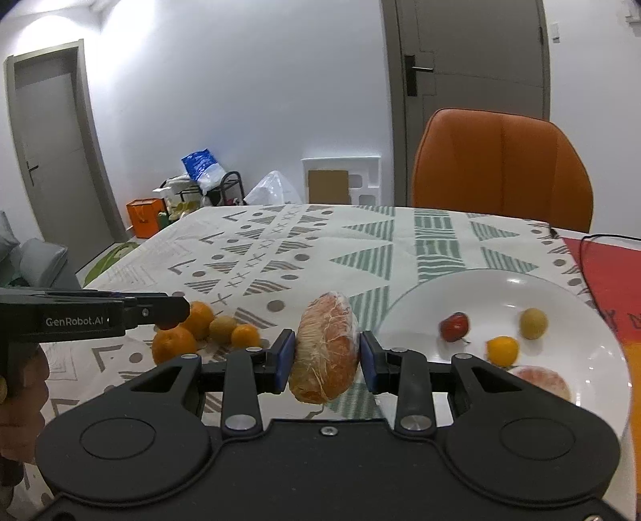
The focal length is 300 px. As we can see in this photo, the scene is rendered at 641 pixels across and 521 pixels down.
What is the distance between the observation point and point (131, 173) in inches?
86.39

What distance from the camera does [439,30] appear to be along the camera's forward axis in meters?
1.11

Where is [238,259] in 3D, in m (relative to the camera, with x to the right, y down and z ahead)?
(-0.122, -0.008, 0.394)

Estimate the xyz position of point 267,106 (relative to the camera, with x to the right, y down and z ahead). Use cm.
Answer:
(-37.2, -96.7, 161.6)

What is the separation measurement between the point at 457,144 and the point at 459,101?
0.98 meters

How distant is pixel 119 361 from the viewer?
0.808 ft

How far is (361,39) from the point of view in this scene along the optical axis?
1.26m

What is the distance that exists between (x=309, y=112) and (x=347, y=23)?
58.8 cm

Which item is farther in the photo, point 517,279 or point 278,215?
point 278,215

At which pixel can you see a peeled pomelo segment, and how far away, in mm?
[325,345], 121 mm

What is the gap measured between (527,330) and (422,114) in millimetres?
1503

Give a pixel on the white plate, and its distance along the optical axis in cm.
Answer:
[497,289], 24.5 cm

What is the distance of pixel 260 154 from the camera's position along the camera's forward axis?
1804 mm

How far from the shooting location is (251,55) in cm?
145.0

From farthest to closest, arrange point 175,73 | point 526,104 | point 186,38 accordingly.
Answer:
point 175,73
point 186,38
point 526,104

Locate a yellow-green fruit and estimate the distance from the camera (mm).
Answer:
(534,322), 207 mm

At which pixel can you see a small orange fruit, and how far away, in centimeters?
(502, 350), 19.6 centimeters

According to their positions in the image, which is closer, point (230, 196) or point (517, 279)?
point (517, 279)

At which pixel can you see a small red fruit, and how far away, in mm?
(453,327), 221 mm

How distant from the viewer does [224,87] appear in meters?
1.60

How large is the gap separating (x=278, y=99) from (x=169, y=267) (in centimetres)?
154.5

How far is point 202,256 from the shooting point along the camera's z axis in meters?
0.41
